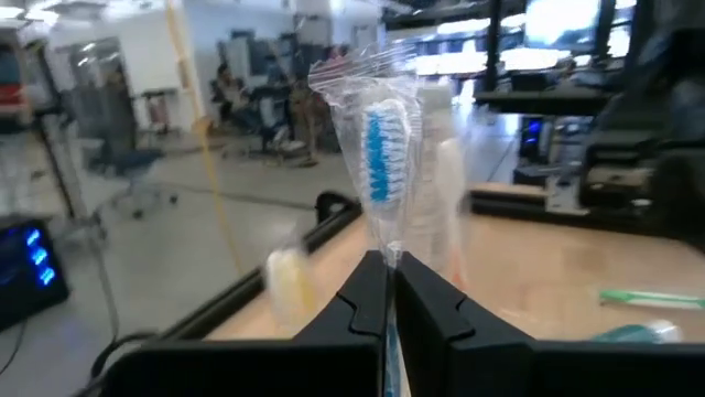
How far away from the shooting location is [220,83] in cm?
469.5

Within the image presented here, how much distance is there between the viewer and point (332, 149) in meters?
4.684

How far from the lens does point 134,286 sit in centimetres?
200.6

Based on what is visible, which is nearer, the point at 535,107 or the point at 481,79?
the point at 535,107

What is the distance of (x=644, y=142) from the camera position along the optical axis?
21.9 centimetres

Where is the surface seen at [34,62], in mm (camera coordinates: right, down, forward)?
(-1991, -866, 2196)

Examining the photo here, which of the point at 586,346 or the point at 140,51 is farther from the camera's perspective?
the point at 140,51

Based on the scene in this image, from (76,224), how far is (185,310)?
1.464m

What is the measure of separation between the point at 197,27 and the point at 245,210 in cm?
298.6

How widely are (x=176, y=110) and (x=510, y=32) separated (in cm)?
487.1

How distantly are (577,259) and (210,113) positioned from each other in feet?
16.982

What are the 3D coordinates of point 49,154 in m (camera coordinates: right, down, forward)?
(-2.132, -0.327, 2.457)

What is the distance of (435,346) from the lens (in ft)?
0.216

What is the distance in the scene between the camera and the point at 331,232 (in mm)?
522

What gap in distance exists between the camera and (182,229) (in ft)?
8.975

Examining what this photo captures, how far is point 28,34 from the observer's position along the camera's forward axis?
216.7 centimetres

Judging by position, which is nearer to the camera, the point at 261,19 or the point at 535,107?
the point at 535,107

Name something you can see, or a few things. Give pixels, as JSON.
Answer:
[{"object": "wrapped blue-bristled toothbrush", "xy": [380, 165]}]
